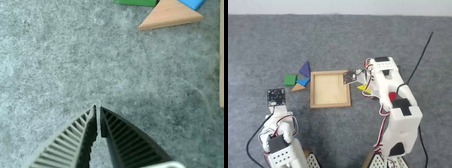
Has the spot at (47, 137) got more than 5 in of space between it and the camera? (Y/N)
N

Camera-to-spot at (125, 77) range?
4 in

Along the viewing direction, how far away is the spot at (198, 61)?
4 in

